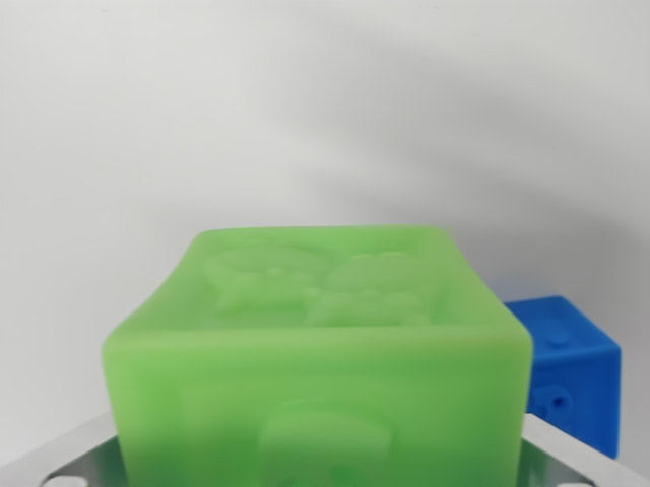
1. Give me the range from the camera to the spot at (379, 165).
227 millimeters
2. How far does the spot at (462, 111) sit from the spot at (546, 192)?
53 millimeters
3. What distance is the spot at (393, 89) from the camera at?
219 millimeters
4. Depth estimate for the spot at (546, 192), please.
231 millimeters
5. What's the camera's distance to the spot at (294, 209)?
233 millimeters
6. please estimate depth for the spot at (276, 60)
215 millimeters
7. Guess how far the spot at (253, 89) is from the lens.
219 millimeters
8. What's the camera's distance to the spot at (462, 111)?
221 millimeters
